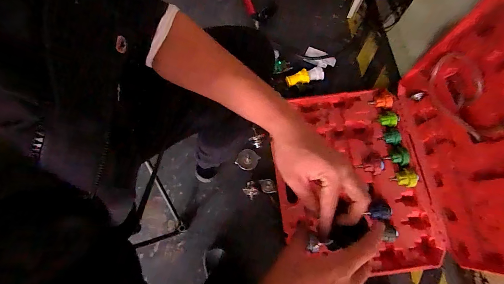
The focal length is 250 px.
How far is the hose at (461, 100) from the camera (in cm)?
65.7
